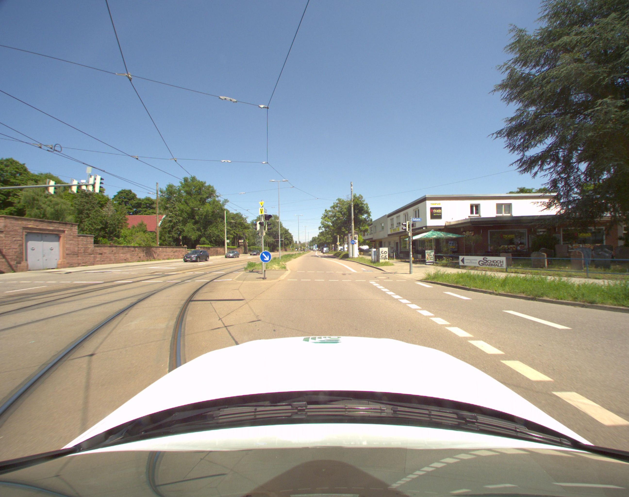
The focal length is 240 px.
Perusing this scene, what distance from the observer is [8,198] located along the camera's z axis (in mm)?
52662

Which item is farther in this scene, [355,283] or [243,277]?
[243,277]

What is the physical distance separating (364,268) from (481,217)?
11711 mm

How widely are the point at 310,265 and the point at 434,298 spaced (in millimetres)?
15931

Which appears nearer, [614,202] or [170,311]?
[170,311]

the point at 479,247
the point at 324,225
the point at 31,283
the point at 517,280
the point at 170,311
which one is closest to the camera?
the point at 170,311

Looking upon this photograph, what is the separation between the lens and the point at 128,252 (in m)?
26.7

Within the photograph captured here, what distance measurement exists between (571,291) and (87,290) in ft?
58.0

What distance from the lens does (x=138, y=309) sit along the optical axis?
6465mm

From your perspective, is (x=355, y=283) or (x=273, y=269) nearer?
(x=355, y=283)

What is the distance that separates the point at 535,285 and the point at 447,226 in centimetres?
1882

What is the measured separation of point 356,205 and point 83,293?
3494 cm

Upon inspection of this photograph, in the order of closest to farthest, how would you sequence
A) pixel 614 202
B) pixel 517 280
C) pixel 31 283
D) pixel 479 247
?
1. pixel 517 280
2. pixel 31 283
3. pixel 614 202
4. pixel 479 247

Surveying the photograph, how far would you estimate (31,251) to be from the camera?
17.8 m

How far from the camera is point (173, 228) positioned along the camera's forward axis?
147 feet

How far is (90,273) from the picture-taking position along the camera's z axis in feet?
60.6

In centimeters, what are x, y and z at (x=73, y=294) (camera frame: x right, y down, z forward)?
(-955, 180, 915)

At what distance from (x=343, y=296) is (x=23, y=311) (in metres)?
8.99

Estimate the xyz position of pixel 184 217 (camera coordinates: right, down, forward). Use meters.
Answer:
(-31.58, -6.80, 55.29)

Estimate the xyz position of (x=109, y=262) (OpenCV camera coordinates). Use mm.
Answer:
(-21614, 1565, 24290)

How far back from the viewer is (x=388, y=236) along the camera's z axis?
4024cm

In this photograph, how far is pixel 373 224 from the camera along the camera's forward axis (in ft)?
160

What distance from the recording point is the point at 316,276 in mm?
13590
